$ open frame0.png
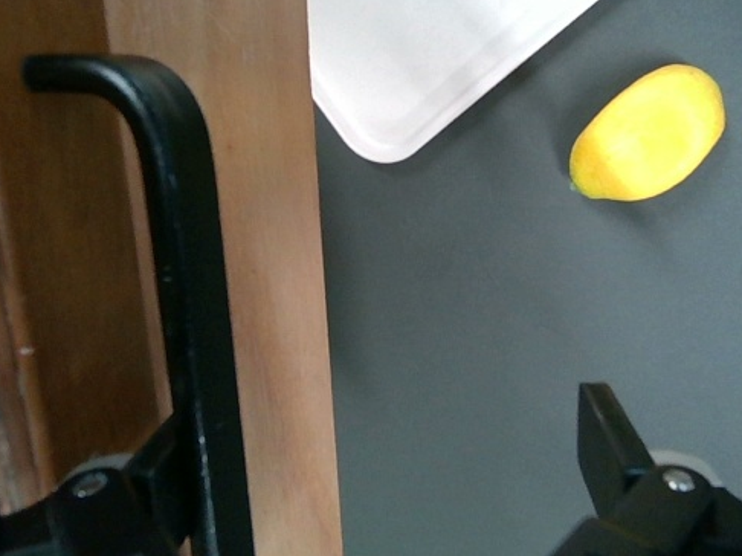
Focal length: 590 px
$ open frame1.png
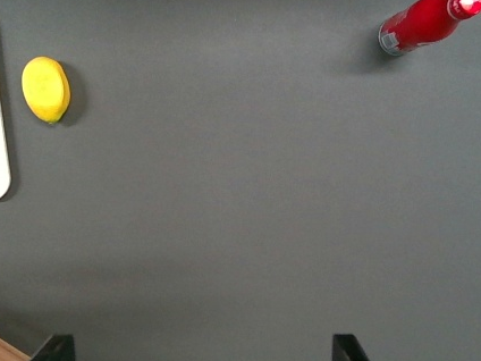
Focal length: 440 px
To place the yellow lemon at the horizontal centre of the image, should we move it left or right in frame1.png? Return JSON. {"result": "right"}
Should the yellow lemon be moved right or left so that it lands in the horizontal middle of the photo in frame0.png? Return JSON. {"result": "left"}
